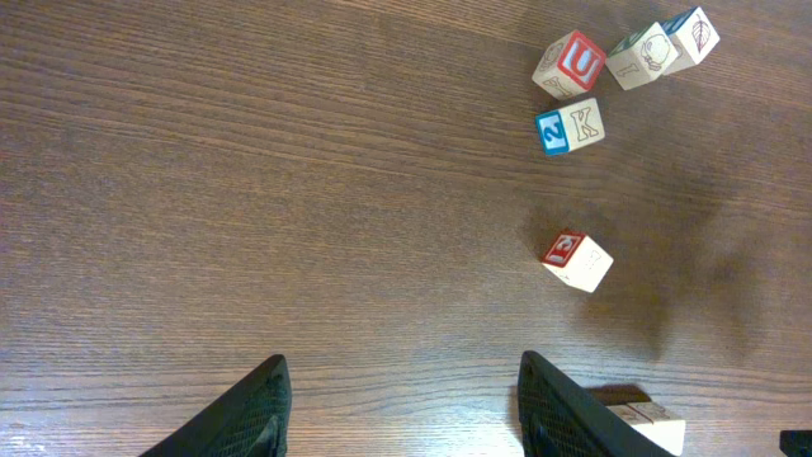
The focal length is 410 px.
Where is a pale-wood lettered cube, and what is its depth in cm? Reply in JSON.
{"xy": [565, 75], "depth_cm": 27.7}
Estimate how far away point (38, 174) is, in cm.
23.1
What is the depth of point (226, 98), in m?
0.253
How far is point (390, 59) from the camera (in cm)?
27.7
